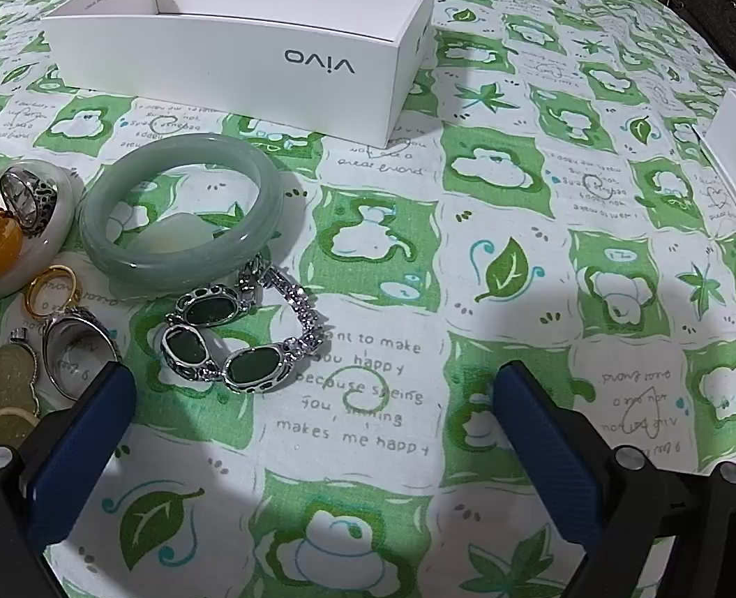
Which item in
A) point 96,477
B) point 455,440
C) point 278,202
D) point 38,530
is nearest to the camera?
point 38,530

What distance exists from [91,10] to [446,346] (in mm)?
246

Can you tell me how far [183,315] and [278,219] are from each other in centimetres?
4.2

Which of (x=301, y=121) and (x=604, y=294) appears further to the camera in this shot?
(x=301, y=121)

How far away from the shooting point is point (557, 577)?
8.8cm

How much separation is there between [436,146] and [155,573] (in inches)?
6.72

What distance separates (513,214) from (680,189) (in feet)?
0.35

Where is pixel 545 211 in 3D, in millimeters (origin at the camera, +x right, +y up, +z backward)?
(68, 31, -150)

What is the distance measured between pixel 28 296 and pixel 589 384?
7.18 inches

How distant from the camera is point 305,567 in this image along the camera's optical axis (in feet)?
0.28

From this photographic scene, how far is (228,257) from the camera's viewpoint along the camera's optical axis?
0.381 feet

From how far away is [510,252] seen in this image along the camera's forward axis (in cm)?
13.9

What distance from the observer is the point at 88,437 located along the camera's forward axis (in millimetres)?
76

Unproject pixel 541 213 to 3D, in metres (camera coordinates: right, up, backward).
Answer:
(0.065, 0.030, -0.149)

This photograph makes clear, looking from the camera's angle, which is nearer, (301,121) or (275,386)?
(275,386)

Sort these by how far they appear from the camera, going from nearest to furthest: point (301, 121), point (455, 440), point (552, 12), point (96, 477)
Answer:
point (96, 477) → point (455, 440) → point (301, 121) → point (552, 12)

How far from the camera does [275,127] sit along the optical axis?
0.16 m

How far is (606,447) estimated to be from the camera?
0.250ft

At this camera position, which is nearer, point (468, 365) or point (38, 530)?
point (38, 530)

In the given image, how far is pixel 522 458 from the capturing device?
3.76 inches

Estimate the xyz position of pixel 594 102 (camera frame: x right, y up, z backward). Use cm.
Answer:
(12.7, 10.1, -19.3)

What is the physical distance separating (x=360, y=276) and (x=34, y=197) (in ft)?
0.39

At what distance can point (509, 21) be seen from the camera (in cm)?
22.9
